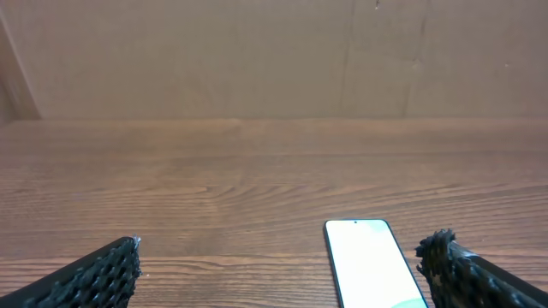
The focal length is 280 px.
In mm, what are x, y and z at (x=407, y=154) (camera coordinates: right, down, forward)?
(230, 0, 481)

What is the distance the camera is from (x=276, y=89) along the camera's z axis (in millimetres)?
594

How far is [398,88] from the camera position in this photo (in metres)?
0.599

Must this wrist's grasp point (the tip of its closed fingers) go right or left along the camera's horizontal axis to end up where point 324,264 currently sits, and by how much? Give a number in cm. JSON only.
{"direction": "right", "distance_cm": 5.3}

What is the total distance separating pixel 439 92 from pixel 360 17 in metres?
0.245

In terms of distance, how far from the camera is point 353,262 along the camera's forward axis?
28.1 centimetres

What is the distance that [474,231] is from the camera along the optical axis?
12.77 inches

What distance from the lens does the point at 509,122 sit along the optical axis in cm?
59.6

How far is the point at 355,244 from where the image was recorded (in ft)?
0.983

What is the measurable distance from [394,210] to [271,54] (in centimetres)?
37.8

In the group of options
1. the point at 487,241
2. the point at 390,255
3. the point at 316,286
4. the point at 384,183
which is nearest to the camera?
the point at 316,286

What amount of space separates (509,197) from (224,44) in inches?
21.00

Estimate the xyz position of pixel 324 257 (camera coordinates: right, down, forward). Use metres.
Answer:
(0.052, 0.109, 0.293)

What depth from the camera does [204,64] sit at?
0.566 metres

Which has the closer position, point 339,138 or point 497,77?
point 339,138

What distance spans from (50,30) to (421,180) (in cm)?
71.9

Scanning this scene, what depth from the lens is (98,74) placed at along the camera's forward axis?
572 mm

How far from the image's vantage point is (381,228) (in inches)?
12.46

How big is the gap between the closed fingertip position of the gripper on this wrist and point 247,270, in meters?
0.204

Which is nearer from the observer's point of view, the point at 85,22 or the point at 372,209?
the point at 372,209

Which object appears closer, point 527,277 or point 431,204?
point 527,277

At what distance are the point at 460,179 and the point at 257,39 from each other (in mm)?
431

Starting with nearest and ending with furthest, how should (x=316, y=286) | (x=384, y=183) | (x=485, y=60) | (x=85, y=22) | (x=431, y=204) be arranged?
1. (x=316, y=286)
2. (x=431, y=204)
3. (x=384, y=183)
4. (x=85, y=22)
5. (x=485, y=60)

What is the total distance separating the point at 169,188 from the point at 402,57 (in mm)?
512

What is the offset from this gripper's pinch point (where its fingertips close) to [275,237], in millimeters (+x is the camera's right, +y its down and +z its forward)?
(1, 61, 222)

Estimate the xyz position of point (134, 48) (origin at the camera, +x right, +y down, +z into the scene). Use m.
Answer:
(-0.278, -0.212, 0.549)

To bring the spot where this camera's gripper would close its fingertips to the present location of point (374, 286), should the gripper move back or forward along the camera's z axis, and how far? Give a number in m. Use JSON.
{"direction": "forward", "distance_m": 0.162}
